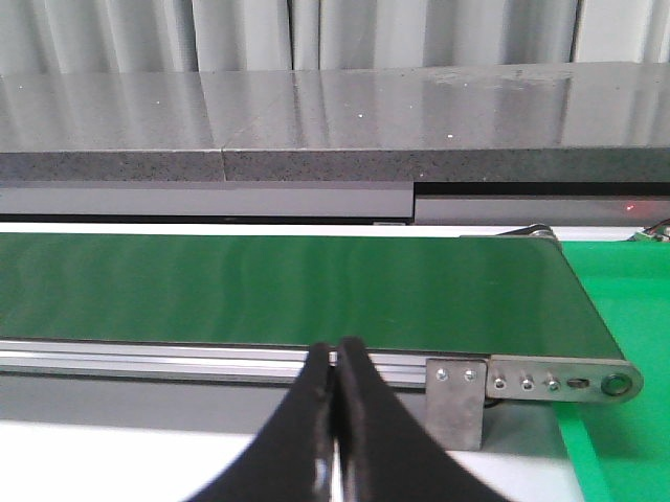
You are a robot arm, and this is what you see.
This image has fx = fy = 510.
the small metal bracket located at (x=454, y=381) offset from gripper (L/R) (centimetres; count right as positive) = +7
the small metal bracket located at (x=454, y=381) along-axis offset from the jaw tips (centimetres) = 15
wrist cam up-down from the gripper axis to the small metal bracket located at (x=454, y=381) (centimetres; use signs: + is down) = +11
